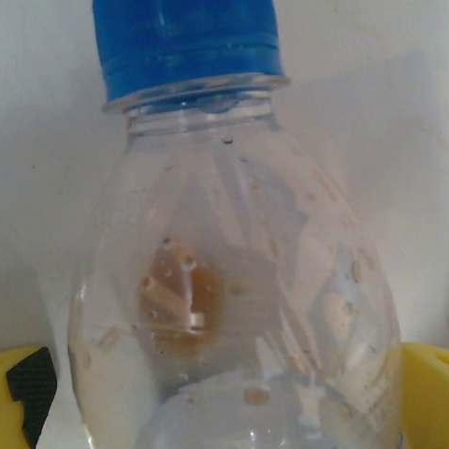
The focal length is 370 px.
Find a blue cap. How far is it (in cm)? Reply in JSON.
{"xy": [153, 42], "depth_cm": 6.9}
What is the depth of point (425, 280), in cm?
14.7
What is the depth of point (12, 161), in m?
0.08
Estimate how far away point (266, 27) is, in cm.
7.5
